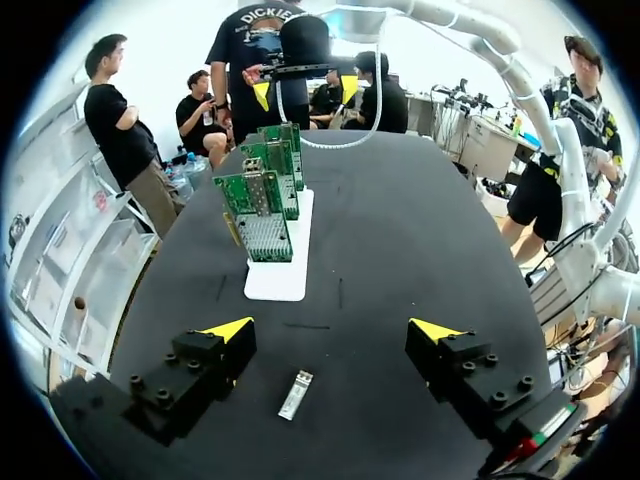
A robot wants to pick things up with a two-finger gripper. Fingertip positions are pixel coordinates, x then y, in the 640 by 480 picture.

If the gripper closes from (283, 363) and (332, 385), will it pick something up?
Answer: Yes

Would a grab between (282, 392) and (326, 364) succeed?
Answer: No

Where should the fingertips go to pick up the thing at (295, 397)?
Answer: [[279, 369], [330, 387]]

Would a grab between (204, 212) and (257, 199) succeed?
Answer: No

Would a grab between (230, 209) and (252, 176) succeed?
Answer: Yes

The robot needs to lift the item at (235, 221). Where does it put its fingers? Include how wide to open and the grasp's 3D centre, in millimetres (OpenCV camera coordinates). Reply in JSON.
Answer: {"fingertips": [[208, 193], [287, 191]], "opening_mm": 83, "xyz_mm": [-78, -48, 175]}

